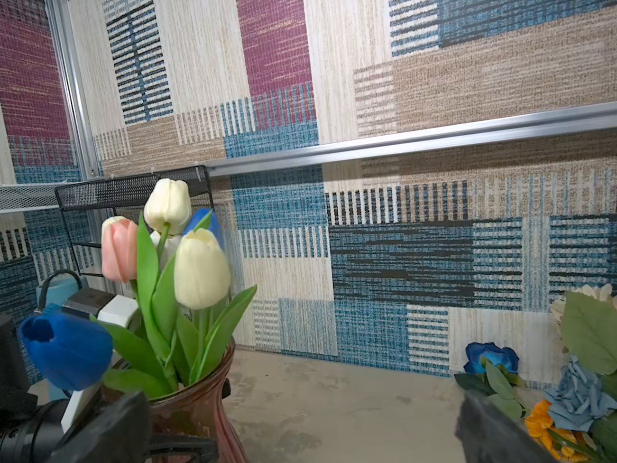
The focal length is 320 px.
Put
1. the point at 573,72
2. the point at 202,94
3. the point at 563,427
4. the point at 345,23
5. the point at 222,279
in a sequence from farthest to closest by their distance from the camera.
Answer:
the point at 202,94
the point at 345,23
the point at 573,72
the point at 563,427
the point at 222,279

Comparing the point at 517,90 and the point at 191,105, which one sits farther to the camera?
the point at 191,105

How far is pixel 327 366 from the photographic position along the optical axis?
24.38 inches

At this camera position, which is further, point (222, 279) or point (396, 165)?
point (396, 165)

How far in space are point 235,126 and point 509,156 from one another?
49.4 cm

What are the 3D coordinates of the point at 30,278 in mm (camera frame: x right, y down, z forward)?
(-638, 100, 722)

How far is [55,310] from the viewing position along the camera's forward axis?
0.168m

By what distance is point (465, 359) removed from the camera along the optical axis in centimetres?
56.9

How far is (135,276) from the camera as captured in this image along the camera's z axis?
0.841 ft

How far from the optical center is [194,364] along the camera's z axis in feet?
0.767

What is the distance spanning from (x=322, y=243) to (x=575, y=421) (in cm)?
42.8

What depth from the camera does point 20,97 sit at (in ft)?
2.343

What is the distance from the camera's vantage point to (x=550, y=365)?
0.518m

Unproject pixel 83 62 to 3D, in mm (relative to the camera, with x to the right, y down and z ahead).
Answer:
(-559, -392, 786)

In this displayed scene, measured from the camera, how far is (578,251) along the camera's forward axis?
1.579 feet

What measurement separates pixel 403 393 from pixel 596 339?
0.868 ft

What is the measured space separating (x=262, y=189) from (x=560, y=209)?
509mm
